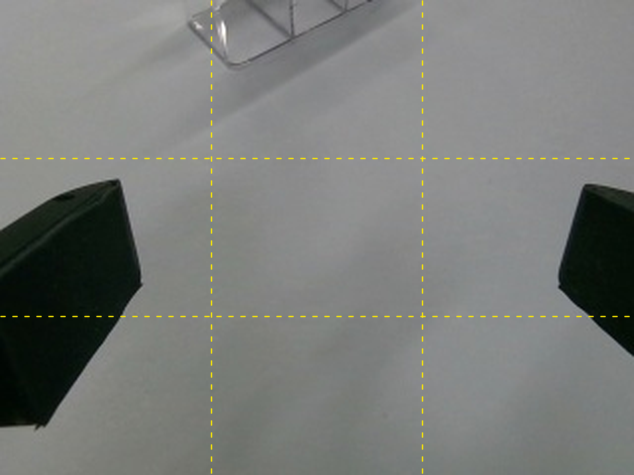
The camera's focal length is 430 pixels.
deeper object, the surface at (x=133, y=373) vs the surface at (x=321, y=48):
The surface at (x=321, y=48)
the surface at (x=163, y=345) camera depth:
17.6 cm
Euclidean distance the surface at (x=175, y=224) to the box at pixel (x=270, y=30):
13.8 cm
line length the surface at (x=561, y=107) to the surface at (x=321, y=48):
14.1 cm
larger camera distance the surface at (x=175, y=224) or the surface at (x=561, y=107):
The surface at (x=561, y=107)
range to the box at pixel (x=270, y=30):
26.0 cm
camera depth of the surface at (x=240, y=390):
16.8 cm
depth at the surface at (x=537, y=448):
15.6 cm
